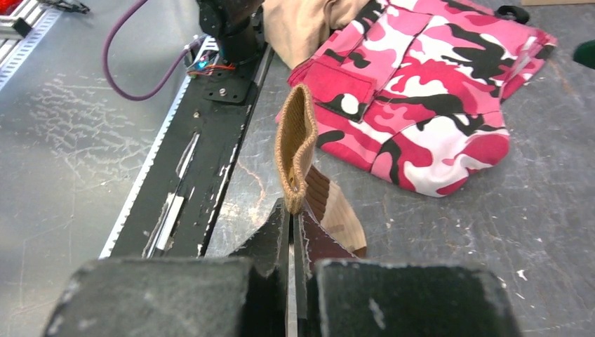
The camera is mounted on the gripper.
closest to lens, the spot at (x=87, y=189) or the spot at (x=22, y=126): The spot at (x=87, y=189).
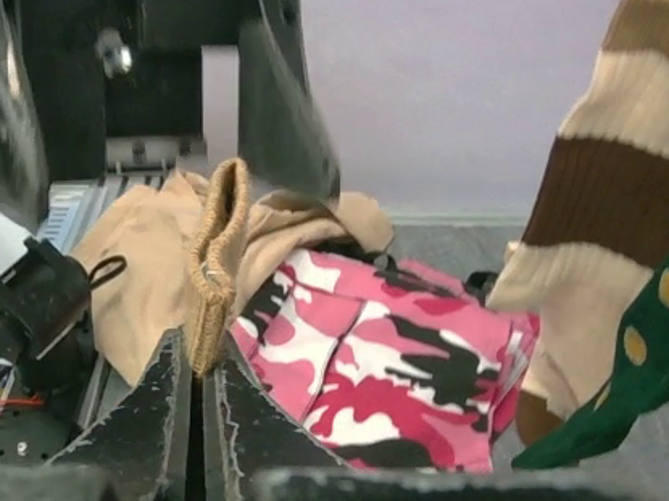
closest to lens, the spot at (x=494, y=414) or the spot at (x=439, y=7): The spot at (x=494, y=414).
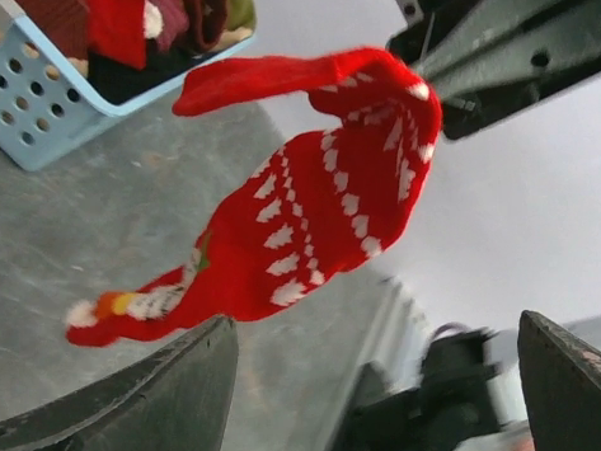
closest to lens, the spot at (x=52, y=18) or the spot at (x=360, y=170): The spot at (x=360, y=170).
